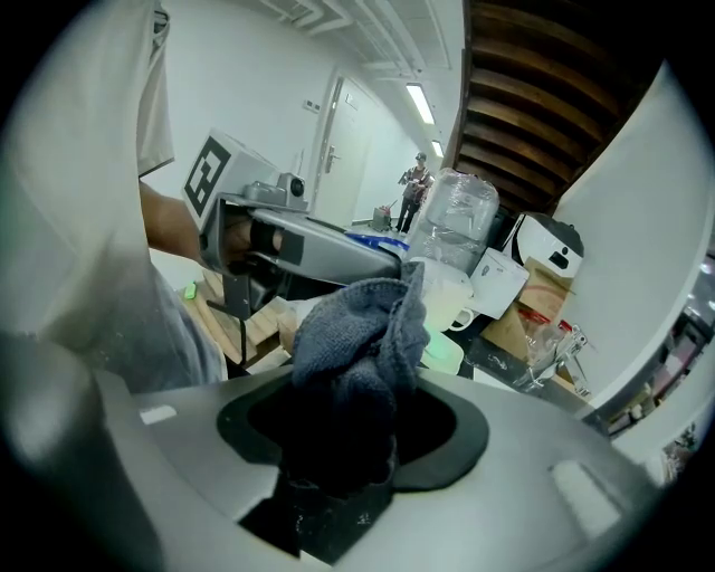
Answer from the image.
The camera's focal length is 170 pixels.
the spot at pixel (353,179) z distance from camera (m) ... 2.280
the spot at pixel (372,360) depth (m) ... 0.075
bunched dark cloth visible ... 1
